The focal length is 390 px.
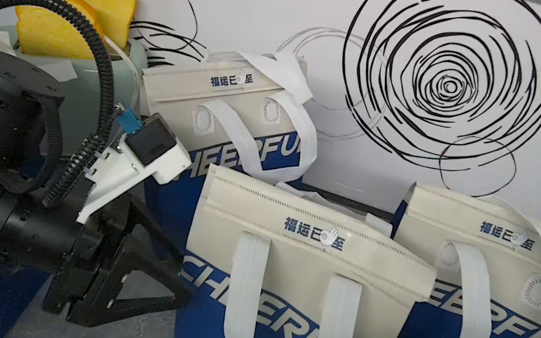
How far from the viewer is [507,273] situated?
35.5 cm

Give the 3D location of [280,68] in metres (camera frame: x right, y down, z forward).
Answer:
(0.013, -0.103, 0.425)

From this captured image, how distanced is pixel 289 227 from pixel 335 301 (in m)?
0.062

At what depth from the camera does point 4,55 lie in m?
0.301

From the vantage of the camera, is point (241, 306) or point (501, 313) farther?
point (501, 313)

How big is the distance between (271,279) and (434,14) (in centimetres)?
41.8

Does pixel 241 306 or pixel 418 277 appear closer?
pixel 418 277

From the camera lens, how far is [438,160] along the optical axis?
25.39 inches

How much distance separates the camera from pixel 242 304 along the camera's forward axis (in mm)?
306

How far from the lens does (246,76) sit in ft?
1.529

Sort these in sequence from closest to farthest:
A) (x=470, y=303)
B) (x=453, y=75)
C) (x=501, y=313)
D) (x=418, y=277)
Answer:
1. (x=418, y=277)
2. (x=470, y=303)
3. (x=501, y=313)
4. (x=453, y=75)

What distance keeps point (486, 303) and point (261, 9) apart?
18.99 inches

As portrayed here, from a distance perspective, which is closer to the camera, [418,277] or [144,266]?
[418,277]

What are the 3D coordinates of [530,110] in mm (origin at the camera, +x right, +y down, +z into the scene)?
(394, -82, 546)

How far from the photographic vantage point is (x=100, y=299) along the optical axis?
31.4 centimetres

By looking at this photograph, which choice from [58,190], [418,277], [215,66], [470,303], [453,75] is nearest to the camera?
[418,277]

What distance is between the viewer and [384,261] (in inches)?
11.03

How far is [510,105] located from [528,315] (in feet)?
1.034

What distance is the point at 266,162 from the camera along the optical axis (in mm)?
505

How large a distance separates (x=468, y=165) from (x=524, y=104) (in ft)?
0.424

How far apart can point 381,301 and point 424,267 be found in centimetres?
4.0

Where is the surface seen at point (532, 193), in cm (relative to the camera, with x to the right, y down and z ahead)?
(44.4, 3.8, 61.8)

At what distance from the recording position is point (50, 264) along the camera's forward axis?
1.013 ft
